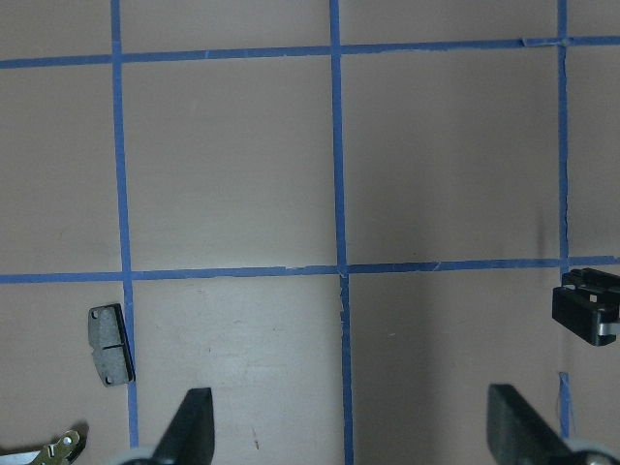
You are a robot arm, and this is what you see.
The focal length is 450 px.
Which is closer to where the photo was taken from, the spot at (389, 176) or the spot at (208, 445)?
The spot at (208, 445)
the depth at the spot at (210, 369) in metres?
0.50 m
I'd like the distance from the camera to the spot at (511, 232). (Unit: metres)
0.49 m
